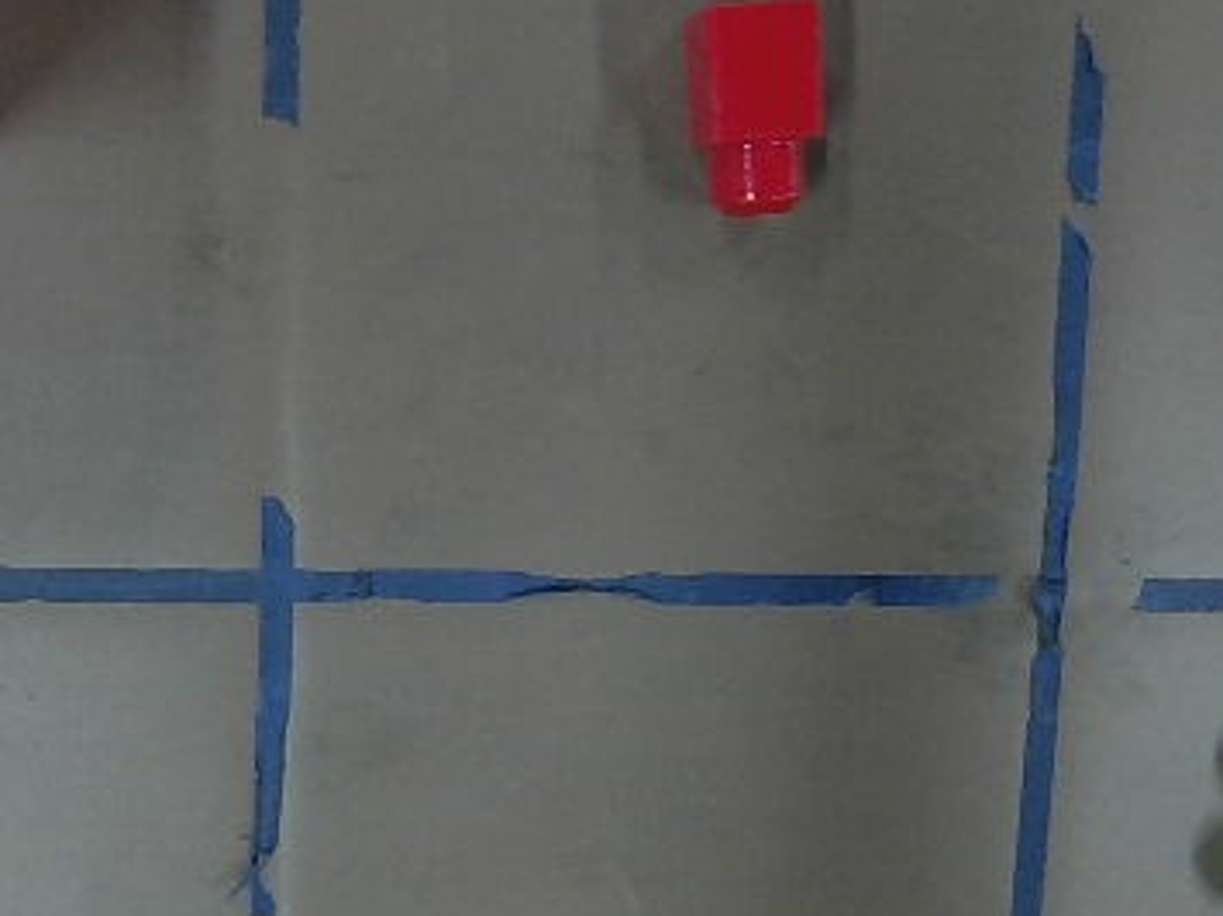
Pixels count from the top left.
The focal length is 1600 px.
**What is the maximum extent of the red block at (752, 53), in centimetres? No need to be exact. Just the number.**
6

